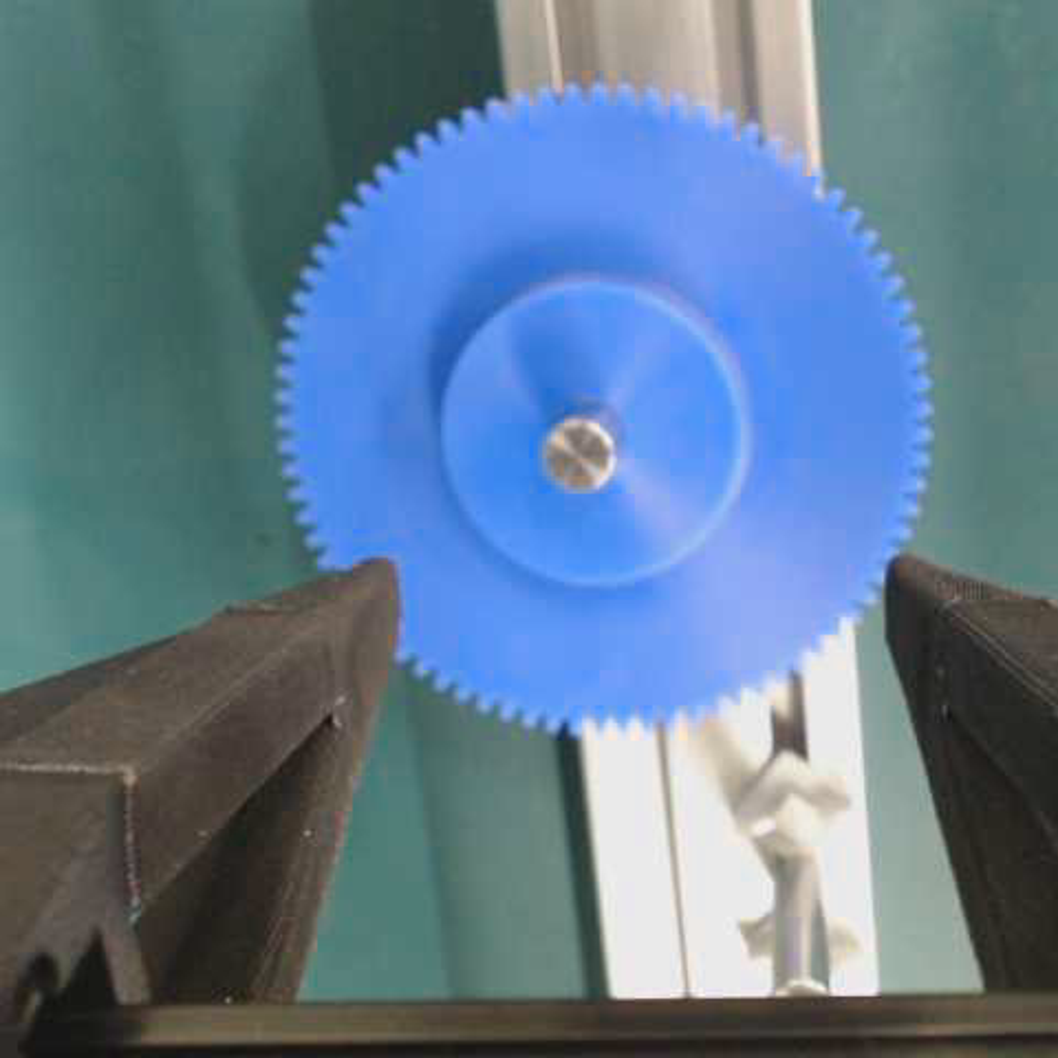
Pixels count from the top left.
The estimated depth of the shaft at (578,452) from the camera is 23.7 cm.
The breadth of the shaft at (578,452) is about 1.2 cm.
